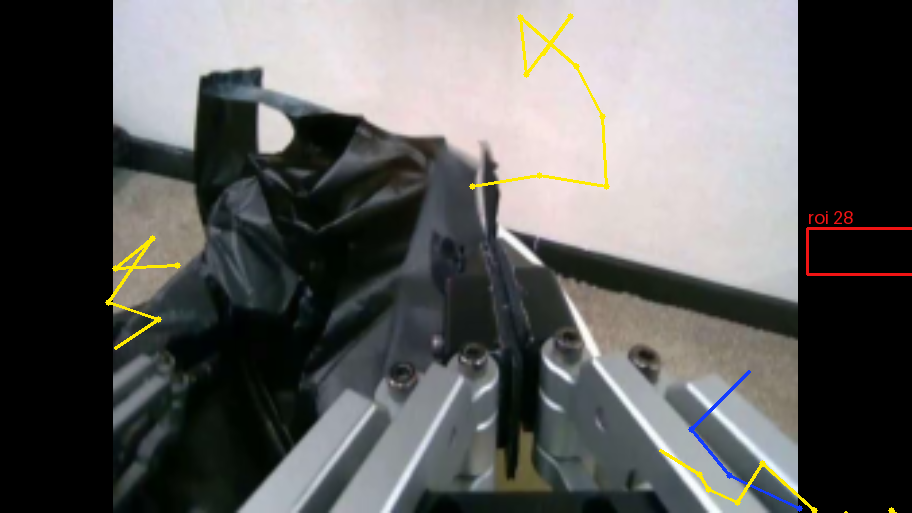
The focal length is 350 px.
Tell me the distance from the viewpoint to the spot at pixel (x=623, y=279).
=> I'd estimate 55 centimetres.
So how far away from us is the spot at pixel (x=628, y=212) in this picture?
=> The spot at pixel (x=628, y=212) sits about 48 centimetres away.
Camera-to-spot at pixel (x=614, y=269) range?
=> It's 54 centimetres away.
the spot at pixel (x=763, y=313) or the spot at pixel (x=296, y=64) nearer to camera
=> Looks like the spot at pixel (x=296, y=64).
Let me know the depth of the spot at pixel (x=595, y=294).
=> Roughly 56 centimetres.
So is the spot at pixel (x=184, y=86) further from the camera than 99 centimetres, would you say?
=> No
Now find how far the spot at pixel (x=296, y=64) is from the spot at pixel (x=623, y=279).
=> Roughly 53 centimetres in a straight line.
